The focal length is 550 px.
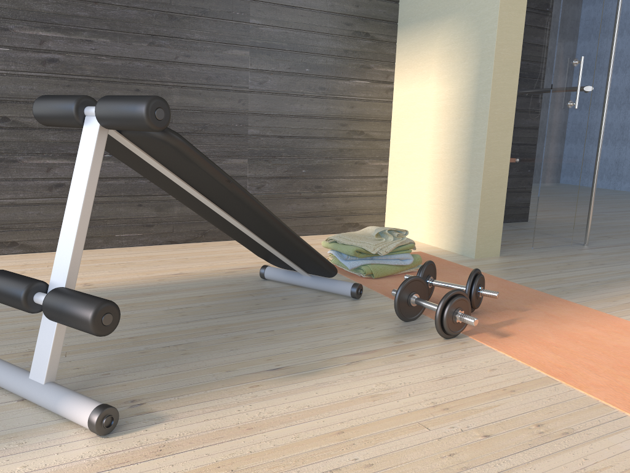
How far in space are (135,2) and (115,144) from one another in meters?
1.68

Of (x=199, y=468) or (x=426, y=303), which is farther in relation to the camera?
(x=426, y=303)

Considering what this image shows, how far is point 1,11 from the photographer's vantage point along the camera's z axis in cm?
256

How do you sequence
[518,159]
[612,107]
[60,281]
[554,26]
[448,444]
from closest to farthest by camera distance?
1. [448,444]
2. [60,281]
3. [554,26]
4. [518,159]
5. [612,107]

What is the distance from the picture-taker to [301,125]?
11.2ft

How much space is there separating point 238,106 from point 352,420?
7.50 feet

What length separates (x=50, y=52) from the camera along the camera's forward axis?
2.69m

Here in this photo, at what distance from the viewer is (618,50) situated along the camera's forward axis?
767cm

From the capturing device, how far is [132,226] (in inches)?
119

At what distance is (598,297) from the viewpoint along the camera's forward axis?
2.43 metres

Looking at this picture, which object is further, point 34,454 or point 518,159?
point 518,159

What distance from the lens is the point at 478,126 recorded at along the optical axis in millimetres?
3017

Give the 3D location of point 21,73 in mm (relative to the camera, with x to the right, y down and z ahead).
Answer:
(-1422, -790, 2647)

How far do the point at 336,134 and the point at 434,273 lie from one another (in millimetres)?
1541

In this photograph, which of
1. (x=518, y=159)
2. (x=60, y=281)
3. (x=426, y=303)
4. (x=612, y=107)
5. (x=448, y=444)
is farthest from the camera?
(x=612, y=107)

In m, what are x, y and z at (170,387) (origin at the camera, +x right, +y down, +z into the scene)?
(-0.38, 0.40, 1.45)

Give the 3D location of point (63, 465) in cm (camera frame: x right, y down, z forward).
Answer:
(-51, 46, 110)

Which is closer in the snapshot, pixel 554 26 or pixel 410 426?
pixel 410 426

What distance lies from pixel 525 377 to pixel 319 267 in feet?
2.84

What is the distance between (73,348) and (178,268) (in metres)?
0.99

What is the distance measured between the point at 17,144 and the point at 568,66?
120 inches

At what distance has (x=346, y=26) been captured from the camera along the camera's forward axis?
342 centimetres

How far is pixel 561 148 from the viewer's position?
3309 millimetres
